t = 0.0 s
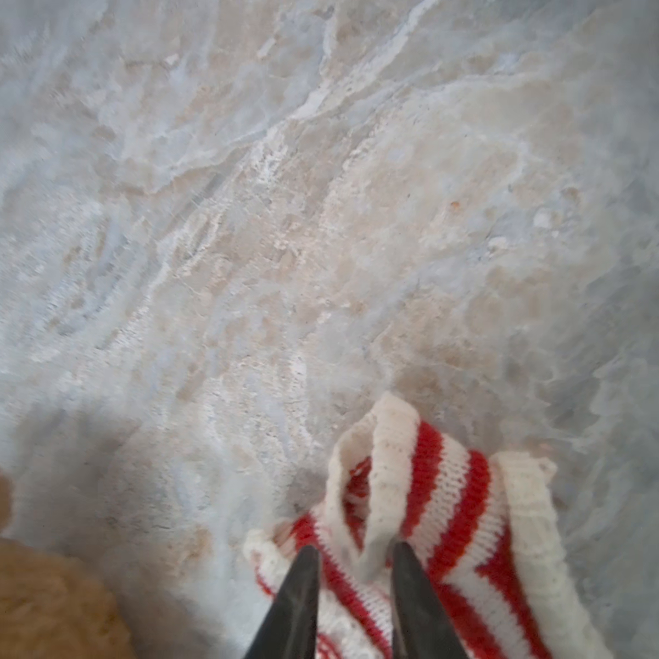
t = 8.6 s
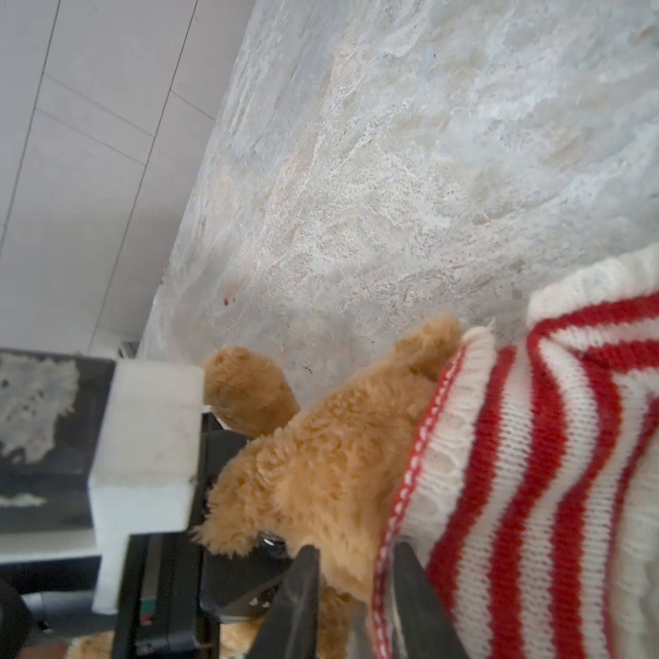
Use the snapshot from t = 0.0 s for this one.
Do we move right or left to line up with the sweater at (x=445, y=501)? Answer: Right.
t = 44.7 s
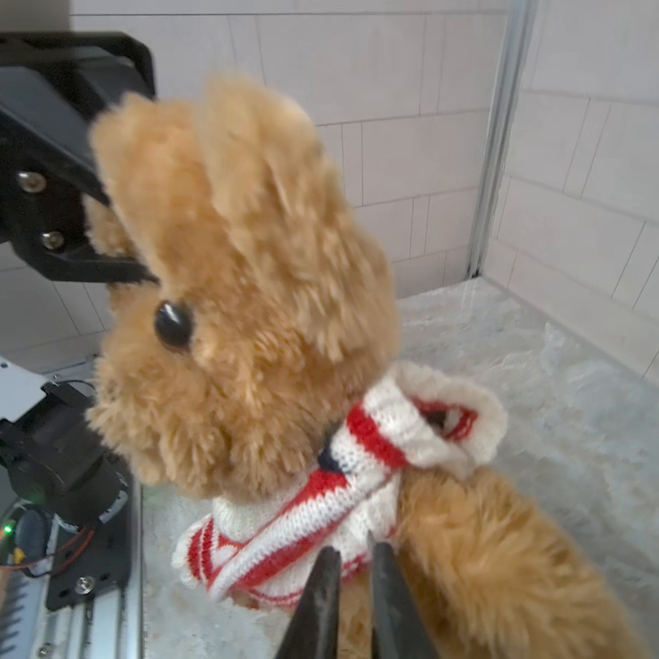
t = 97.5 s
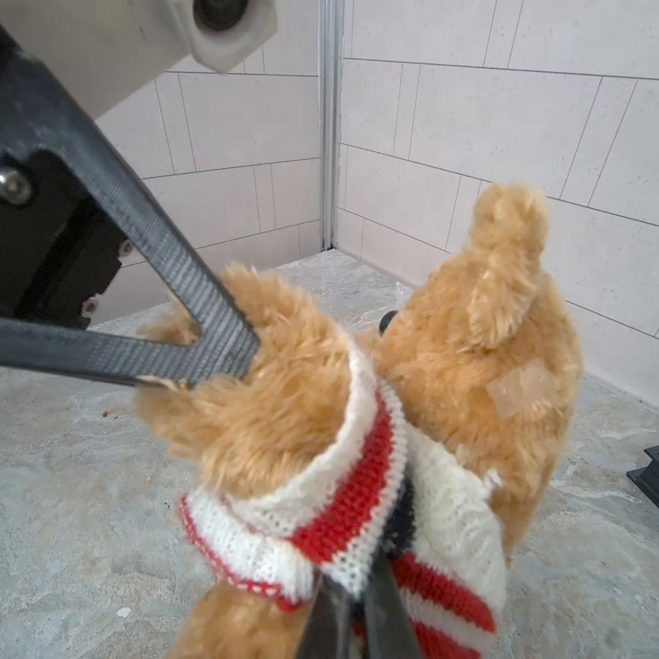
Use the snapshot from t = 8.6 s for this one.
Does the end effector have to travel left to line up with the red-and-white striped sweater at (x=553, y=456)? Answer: No.
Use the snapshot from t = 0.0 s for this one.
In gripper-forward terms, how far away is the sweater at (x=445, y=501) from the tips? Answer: 13 millimetres.
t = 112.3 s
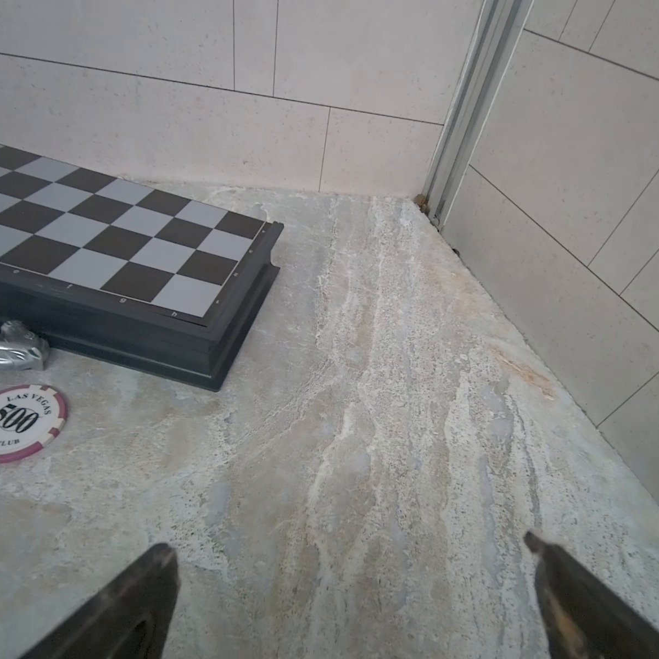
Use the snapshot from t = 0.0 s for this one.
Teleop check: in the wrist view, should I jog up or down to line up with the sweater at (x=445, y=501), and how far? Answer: 7 millimetres up.
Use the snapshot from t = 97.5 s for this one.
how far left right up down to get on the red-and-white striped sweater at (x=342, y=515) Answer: 0 millimetres left, then 24 millimetres up.
